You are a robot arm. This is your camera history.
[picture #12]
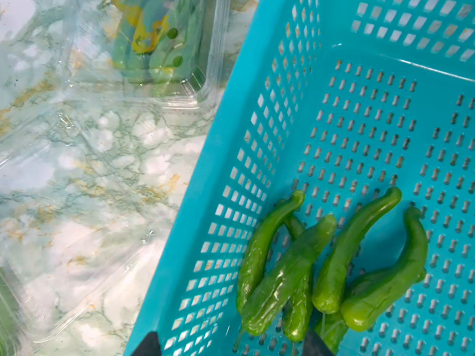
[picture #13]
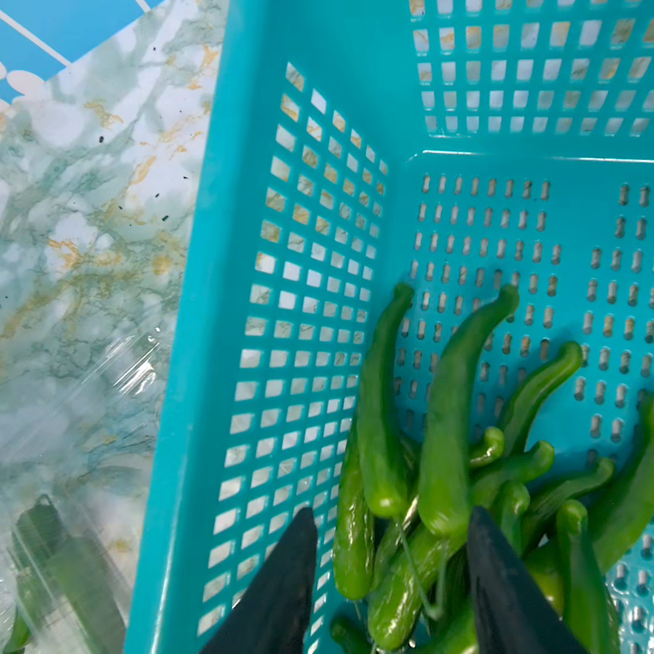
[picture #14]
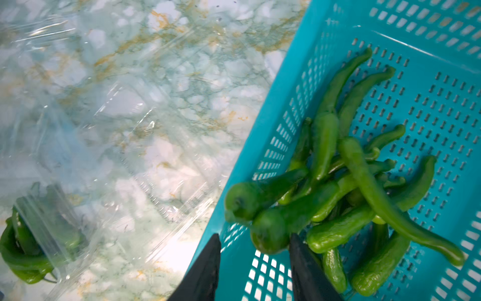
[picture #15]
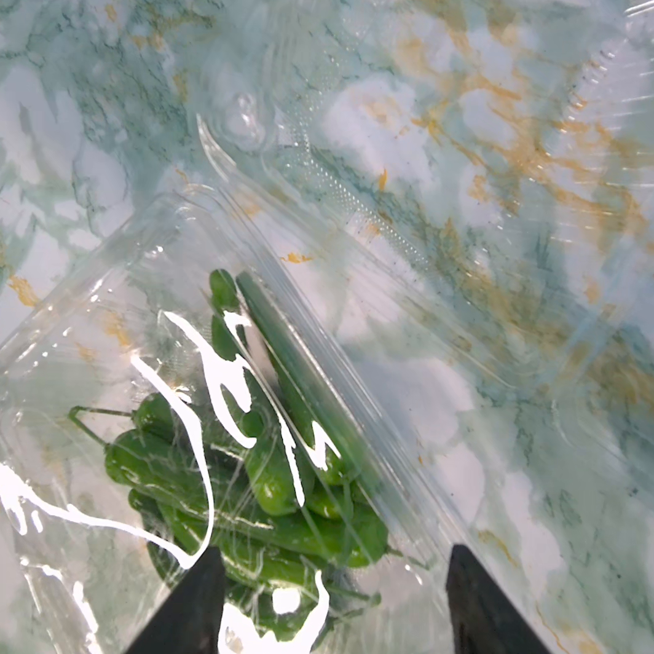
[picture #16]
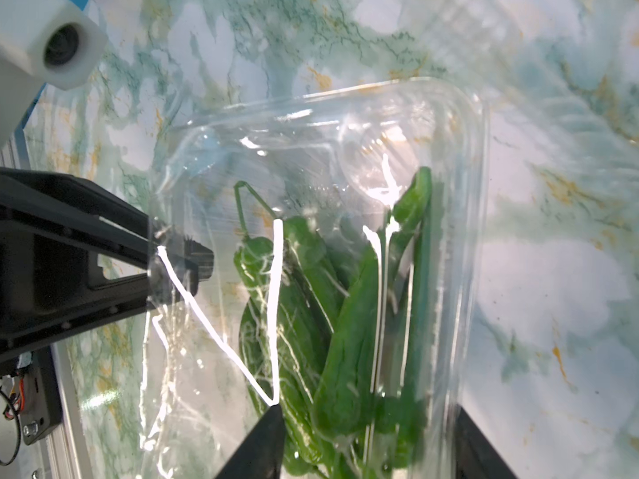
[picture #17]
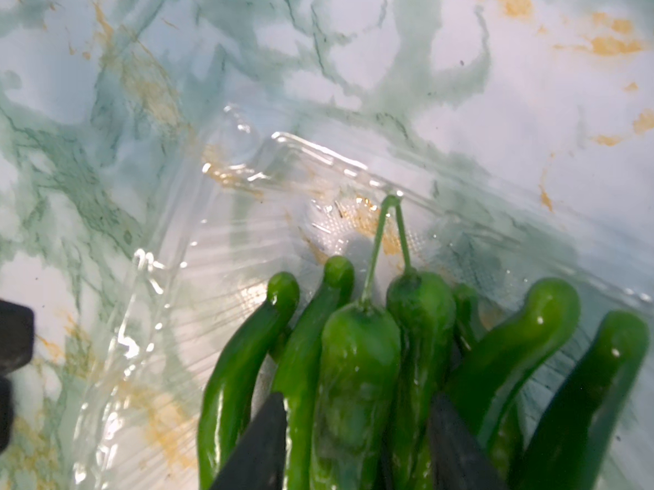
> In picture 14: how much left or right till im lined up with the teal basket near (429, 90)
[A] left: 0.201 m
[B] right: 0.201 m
B
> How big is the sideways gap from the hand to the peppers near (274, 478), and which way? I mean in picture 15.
left: 0.017 m
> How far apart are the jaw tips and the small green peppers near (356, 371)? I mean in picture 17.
0.012 m
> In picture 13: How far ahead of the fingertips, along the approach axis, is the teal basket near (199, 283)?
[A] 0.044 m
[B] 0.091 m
A
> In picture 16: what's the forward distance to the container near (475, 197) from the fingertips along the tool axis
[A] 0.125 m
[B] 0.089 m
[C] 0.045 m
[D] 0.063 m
D
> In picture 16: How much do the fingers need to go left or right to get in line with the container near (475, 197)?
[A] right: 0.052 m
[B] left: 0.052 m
A
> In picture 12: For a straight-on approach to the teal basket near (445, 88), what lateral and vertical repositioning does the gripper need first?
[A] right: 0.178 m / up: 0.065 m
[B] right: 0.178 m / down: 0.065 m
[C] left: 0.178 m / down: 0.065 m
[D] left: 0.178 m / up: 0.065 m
A
